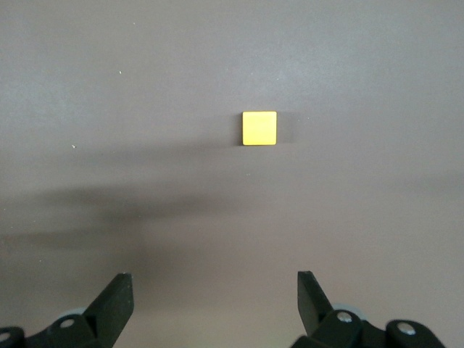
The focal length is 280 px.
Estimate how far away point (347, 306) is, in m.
0.540
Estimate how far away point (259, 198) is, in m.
0.497
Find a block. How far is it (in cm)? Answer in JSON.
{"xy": [259, 123], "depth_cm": 43.7}
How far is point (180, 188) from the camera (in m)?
0.495
